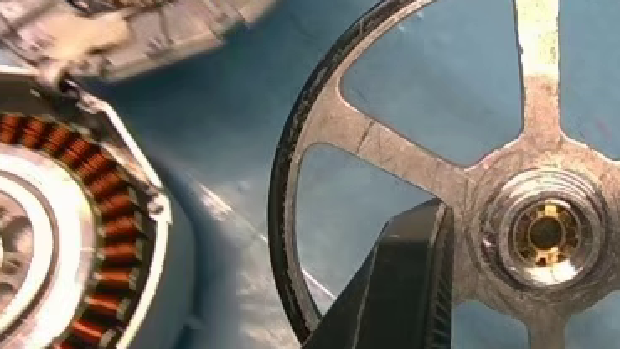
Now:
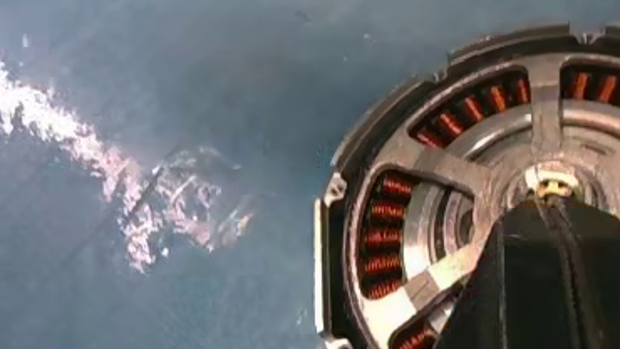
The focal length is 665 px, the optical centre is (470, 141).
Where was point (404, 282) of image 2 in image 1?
out of view
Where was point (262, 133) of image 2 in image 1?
out of view
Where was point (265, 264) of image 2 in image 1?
out of view
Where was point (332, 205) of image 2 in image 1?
out of view
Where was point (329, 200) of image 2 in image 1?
out of view
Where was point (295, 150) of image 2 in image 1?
out of view
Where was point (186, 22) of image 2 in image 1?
out of view
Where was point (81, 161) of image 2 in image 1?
out of view
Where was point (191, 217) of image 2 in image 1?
out of view
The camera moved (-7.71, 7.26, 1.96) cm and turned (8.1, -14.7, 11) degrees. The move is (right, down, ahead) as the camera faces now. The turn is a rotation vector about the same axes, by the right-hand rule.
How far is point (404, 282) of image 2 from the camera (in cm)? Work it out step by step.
Match in image 1: out of view, so can't triangulate
Depth by eye ≈ 12.2 cm
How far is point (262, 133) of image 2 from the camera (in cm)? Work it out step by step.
Match in image 1: out of view, so can't triangulate
Depth by eye ≈ 19.4 cm
